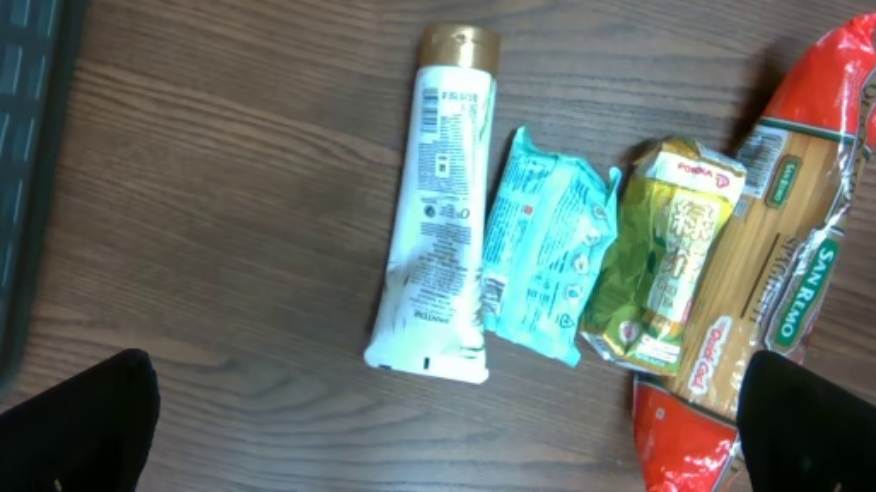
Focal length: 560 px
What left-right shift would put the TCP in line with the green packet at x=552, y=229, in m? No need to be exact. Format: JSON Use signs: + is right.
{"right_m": 0.07}
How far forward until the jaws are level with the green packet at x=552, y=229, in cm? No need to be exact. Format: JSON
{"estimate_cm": 22}
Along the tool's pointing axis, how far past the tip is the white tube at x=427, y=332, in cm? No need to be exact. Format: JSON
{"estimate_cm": 19}
